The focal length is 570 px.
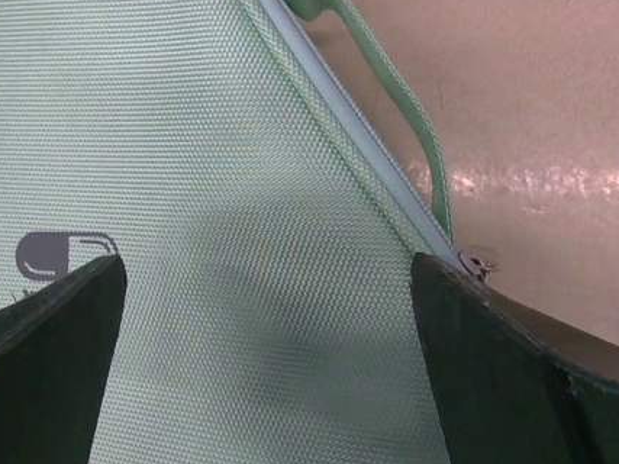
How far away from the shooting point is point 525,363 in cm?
8.7

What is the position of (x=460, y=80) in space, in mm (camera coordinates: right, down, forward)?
(63, -63, 240)

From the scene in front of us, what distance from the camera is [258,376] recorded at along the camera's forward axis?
0.17 metres

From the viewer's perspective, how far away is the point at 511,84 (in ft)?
0.77

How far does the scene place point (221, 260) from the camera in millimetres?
166

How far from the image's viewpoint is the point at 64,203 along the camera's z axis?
18.0 centimetres

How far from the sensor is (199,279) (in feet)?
0.55

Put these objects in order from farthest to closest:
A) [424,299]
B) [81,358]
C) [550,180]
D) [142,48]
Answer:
[550,180], [142,48], [424,299], [81,358]

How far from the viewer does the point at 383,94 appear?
0.810 ft

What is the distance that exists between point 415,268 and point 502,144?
4.32 inches

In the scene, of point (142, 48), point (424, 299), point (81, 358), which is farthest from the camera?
point (142, 48)

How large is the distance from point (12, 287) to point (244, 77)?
0.11 meters

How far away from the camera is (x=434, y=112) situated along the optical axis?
242 mm

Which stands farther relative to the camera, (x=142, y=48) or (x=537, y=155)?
(x=537, y=155)

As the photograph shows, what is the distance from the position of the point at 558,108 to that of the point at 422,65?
0.186 ft

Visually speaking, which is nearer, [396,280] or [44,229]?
[396,280]

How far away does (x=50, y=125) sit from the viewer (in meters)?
0.18

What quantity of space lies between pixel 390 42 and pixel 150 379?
168 mm

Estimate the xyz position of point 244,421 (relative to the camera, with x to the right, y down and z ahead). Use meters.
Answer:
(-0.019, 0.055, 0.169)

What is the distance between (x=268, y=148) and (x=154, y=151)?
0.04 meters

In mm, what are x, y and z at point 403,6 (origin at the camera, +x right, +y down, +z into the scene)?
(41, -98, 244)

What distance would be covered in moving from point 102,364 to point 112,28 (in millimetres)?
102

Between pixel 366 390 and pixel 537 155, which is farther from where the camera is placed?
pixel 537 155
